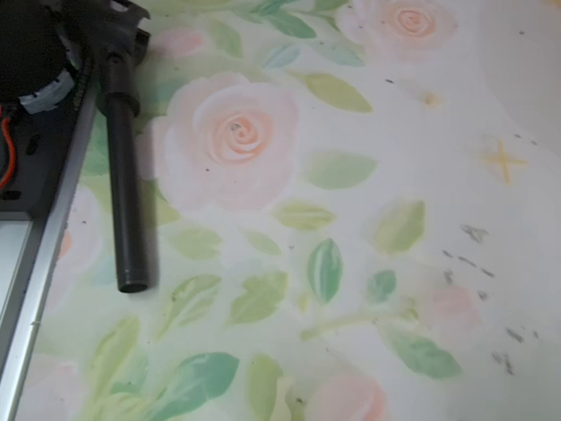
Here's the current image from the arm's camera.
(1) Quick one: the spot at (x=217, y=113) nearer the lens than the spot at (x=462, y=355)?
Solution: no
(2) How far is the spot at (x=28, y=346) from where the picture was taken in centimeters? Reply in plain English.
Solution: It's roughly 17.7 centimeters from the lens.
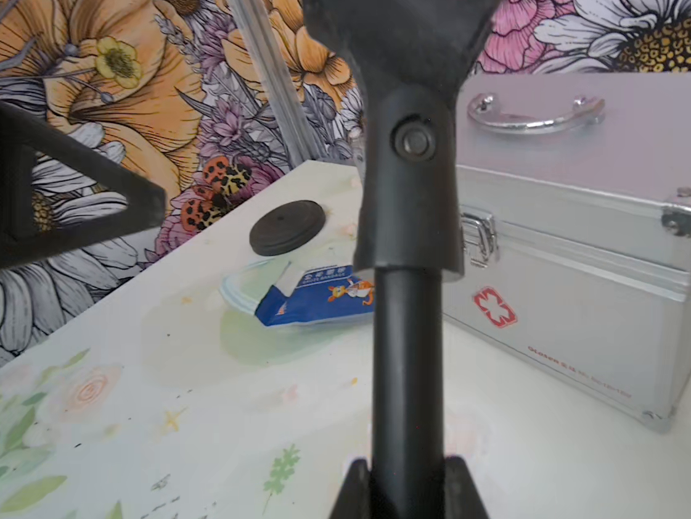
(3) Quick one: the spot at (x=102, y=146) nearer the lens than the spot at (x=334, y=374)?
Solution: no
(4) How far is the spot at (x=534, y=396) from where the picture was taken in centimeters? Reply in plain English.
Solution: It's roughly 29.6 centimeters from the lens.
